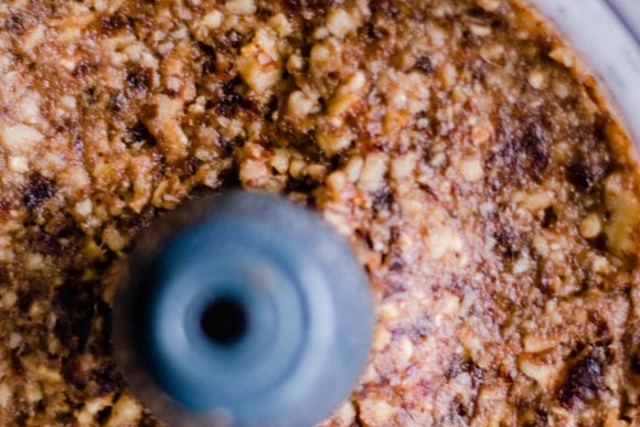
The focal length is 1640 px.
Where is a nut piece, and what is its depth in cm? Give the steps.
Position in the image: (262, 62)
Endpoints: (259, 95), (264, 27)
Size in pixels = √((264 − 259)² + (95 − 27)²) = 68 px
Real size ≈ 1.3 cm
Distance = focal length × real size ÷ size in pixels = 1640 × 1.3 ÷ 68 = 31.4 cm
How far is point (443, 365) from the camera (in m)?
0.313
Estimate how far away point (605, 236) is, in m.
0.314
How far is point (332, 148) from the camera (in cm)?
30.5
